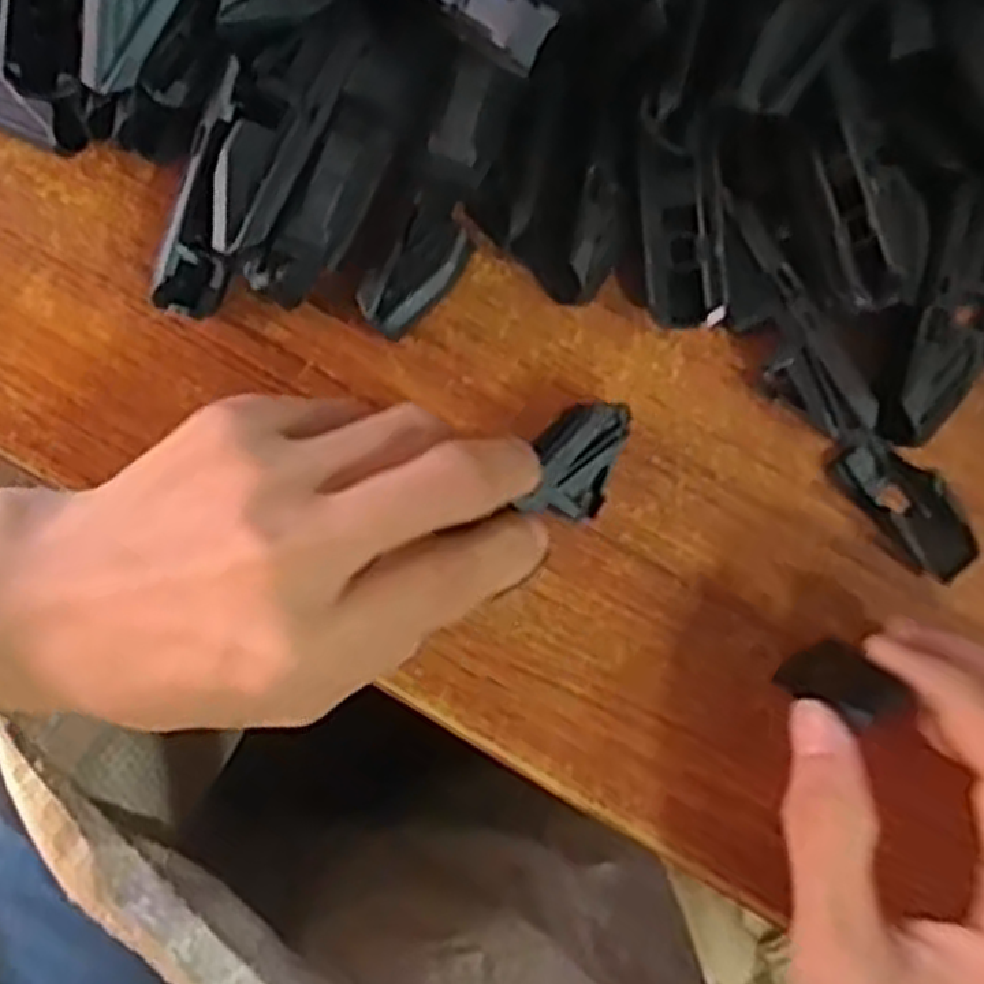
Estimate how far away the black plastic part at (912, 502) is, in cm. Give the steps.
Edges: (847, 441), (965, 570)
Actual span ~ 4.7 cm
Span in the image = sqrt((965 - 847)**2 + (570 - 441)**2) = 175 px
Focal length ~ 1090 px
Depth = focal length * actual span / span in the image = 1090 * 4.7 / 175 = 29.3 cm
